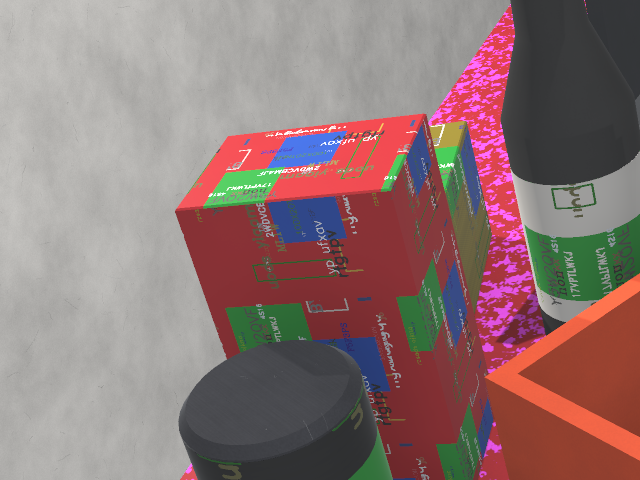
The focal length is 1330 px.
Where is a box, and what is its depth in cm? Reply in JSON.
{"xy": [350, 275], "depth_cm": 54.7}
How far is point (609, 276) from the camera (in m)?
0.606
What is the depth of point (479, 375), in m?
0.623
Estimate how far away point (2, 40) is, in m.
0.885
